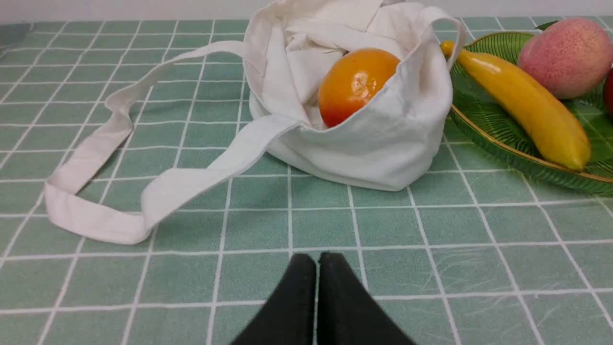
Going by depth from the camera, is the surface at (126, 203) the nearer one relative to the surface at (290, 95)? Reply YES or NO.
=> YES
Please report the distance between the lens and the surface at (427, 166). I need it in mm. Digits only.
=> 324
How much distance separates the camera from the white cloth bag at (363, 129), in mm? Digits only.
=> 278
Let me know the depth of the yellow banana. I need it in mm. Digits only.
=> 375
